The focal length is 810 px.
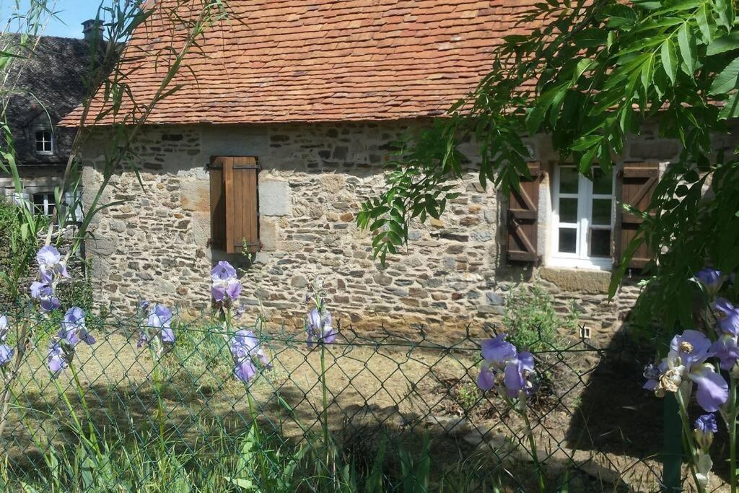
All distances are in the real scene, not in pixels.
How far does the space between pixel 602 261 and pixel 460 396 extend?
94.5 inches

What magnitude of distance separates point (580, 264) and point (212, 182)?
14.7 ft

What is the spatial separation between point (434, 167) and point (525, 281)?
5243 millimetres

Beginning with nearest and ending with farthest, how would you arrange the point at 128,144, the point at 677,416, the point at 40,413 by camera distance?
the point at 677,416 < the point at 128,144 < the point at 40,413

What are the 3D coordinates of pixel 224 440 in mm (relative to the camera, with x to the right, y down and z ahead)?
(-698, 936, 3902)

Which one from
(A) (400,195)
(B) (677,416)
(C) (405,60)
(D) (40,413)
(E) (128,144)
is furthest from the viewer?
(C) (405,60)

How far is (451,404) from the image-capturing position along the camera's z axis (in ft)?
22.8

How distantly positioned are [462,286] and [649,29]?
6.70m

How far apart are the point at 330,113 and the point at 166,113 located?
7.53 feet

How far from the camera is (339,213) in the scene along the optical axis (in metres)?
9.42

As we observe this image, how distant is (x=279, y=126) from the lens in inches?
375

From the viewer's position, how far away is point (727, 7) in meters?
2.30

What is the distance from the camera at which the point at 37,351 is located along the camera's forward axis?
423 centimetres

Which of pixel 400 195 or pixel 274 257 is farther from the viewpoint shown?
pixel 274 257

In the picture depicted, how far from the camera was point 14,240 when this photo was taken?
9.91ft

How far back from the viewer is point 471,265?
8.87 metres

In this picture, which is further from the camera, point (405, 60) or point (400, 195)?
point (405, 60)

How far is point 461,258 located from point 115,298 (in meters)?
4.89

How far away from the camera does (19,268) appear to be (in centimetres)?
313

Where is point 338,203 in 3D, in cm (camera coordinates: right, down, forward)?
(-36, -50, 941)

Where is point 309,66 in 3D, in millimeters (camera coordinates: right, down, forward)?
(-731, -2181, 9820)

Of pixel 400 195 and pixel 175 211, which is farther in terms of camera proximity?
pixel 175 211

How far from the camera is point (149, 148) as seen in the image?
10.3m
